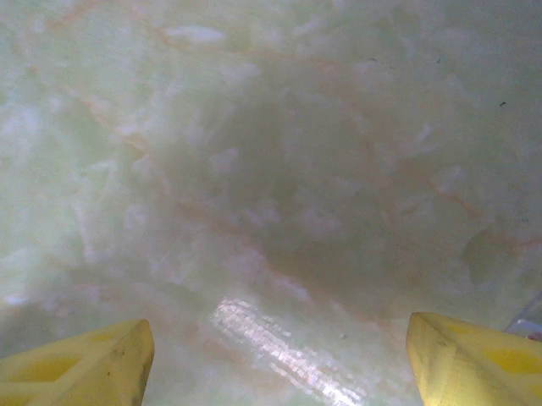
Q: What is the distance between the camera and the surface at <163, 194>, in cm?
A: Roughly 15.7 centimeters from the viewpoint.
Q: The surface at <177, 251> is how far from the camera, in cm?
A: Somewhere near 15.4 centimeters.
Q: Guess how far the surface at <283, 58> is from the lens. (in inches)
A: It's 5.6 inches away.
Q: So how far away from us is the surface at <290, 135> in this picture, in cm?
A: It's roughly 14.2 centimeters from the lens.
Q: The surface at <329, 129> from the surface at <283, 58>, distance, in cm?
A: Close to 3.8 centimeters.
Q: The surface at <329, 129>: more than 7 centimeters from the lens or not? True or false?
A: True.
